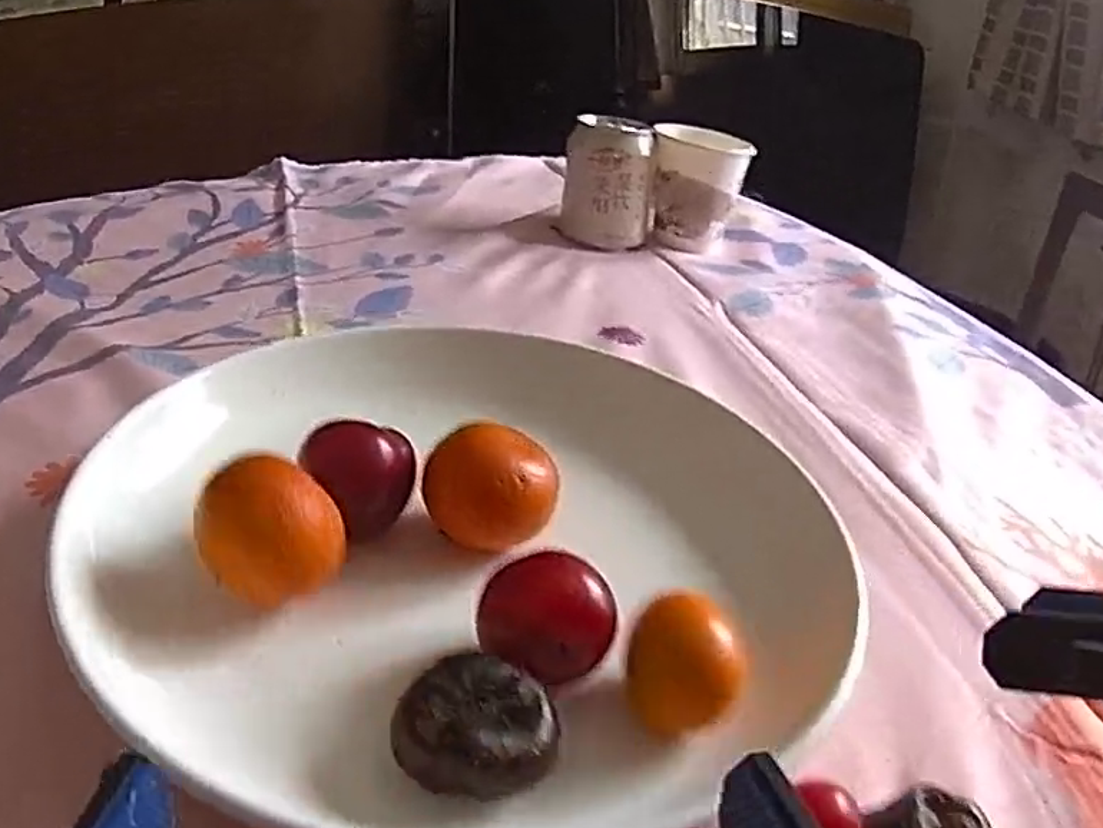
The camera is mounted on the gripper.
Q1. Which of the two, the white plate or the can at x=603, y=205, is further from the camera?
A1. The can

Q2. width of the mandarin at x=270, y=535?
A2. Roughly 0.045 m

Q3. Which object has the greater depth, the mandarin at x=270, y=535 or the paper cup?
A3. The paper cup

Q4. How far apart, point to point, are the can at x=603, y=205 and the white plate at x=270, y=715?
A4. Roughly 0.472 m

